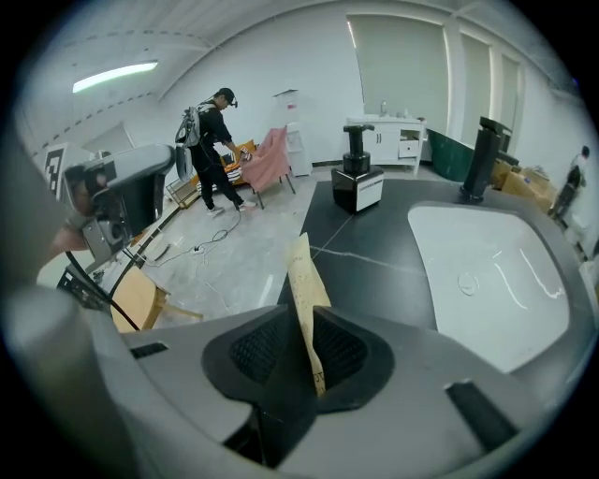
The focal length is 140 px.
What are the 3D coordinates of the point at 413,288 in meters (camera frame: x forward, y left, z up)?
(0.138, -0.136, -0.065)

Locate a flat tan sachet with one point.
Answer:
[303, 282]

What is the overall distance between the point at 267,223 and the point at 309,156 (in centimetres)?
146.2

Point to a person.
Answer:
[211,149]

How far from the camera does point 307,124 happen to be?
2.031m

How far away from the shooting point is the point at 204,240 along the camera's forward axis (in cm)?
169.8

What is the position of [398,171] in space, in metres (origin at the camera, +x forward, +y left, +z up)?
(1.844, -1.533, 0.995)

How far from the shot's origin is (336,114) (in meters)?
1.802

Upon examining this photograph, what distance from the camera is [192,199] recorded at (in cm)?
297.5

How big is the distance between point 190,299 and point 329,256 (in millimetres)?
1566

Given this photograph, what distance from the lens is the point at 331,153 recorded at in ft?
7.580

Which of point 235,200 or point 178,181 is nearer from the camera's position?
point 235,200

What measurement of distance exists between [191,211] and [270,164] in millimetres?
2270

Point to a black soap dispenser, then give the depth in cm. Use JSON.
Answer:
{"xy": [357, 179], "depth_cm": 20.3}

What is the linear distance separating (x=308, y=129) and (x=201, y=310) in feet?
9.466

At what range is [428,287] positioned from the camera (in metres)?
0.131

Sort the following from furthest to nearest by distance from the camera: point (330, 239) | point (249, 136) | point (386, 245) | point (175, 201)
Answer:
point (175, 201) → point (249, 136) → point (330, 239) → point (386, 245)

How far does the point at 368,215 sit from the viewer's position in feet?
0.782

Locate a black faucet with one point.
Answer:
[480, 158]

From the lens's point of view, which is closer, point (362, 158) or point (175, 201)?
point (362, 158)

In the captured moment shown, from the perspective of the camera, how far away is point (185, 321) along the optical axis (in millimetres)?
955
